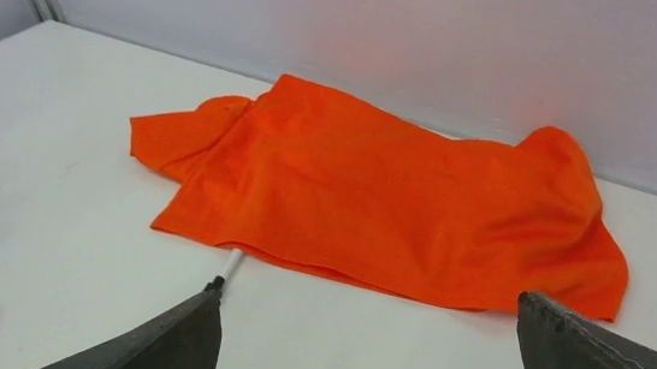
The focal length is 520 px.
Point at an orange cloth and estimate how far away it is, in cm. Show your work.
Pixel: (380, 206)
Opposite edges: (131, 145), (612, 239)
Apparent size = sqrt((612 - 131)^2 + (239 - 145)^2) = 490 px
Real size: about 47.8 cm
Distance = focal length * real size / apparent size = 520 * 47.8 / 490 = 50.7 cm
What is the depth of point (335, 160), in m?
0.508
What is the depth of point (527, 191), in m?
0.463
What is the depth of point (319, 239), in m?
0.456
